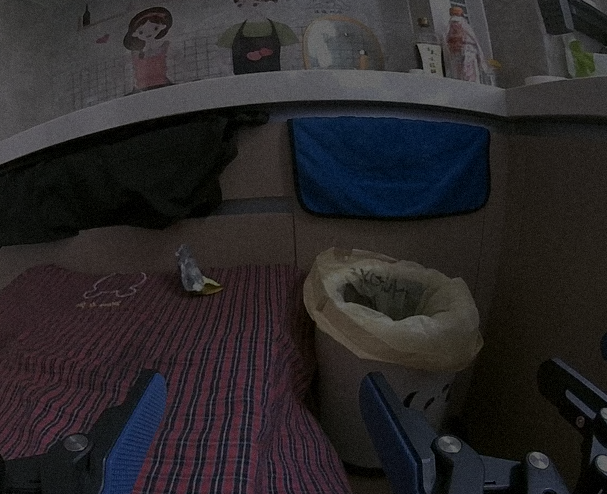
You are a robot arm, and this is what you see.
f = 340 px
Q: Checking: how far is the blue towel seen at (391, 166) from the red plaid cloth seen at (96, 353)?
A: 52.1 centimetres
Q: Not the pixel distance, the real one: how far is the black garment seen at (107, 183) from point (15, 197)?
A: 26.3 centimetres
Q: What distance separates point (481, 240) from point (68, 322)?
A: 73.7 centimetres
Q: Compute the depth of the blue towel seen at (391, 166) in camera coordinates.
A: 54.6 centimetres
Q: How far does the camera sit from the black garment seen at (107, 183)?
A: 52.5 centimetres
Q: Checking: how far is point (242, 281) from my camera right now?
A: 53.8 centimetres
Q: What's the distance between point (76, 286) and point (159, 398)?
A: 58.7 centimetres
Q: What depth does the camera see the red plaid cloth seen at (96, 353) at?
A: 33.3 centimetres
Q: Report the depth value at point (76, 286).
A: 53.8 centimetres
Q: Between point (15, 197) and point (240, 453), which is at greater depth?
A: Point (15, 197)
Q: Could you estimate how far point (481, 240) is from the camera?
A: 59.7 centimetres
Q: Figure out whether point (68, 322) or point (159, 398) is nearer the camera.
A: Point (159, 398)
